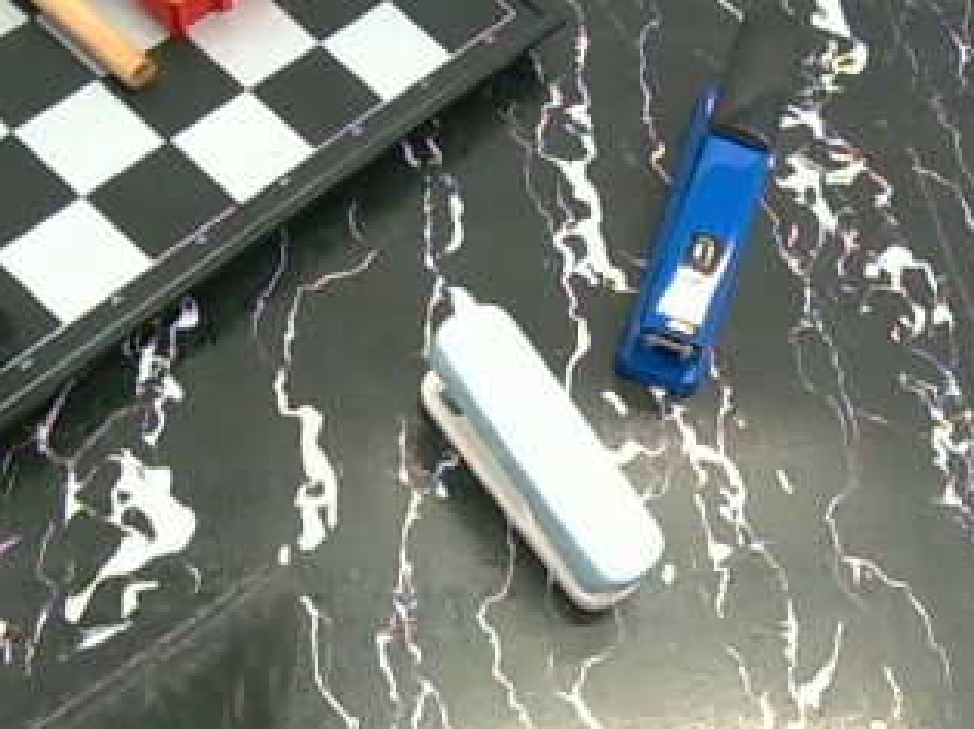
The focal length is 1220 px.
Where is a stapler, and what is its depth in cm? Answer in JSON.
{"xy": [734, 122], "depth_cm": 44.4}
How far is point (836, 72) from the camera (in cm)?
54.4
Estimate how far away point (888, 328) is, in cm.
49.3
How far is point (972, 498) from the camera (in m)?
0.469
